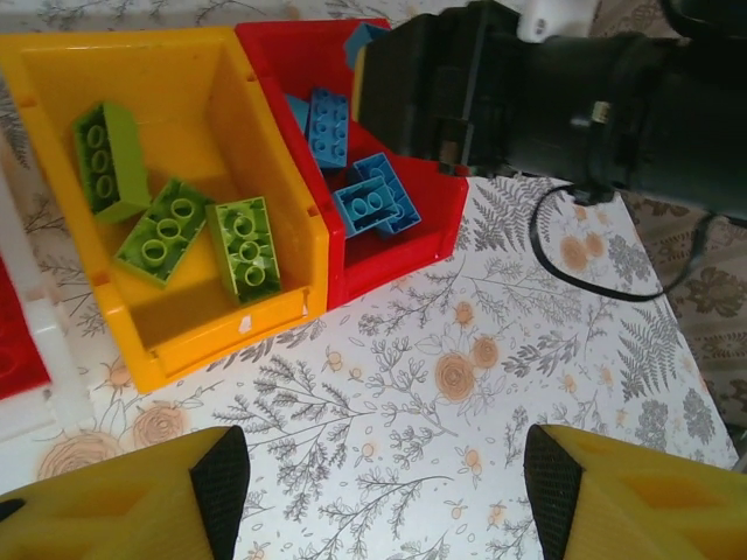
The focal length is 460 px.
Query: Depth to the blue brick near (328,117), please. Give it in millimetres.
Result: Maybe 350 mm.
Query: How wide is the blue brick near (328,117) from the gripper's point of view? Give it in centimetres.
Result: Probably around 3.1 cm.
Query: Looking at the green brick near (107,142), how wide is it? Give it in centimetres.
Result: 3.6 cm, roughly.
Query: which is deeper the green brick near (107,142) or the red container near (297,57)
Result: Looks like the red container.
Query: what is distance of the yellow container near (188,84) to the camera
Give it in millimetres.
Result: 284 mm from the camera.
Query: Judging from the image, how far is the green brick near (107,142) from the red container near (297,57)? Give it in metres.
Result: Estimated: 0.135 m.
